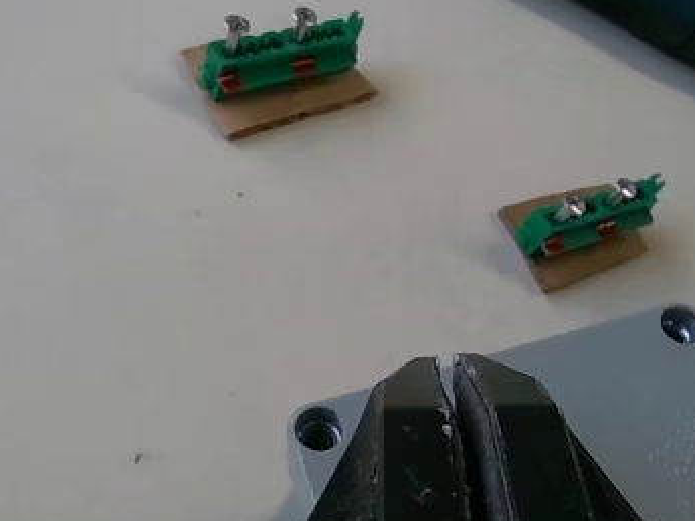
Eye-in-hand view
[INFO] the point at (663, 366) z-depth: 13 centimetres
[INFO] camera depth of the point at (223, 91): 21 centimetres
[INFO] the point at (380, 95) camera range: 24 centimetres
[INFO] range to the point at (279, 271): 20 centimetres
[INFO] the point at (447, 21) camera distance: 27 centimetres
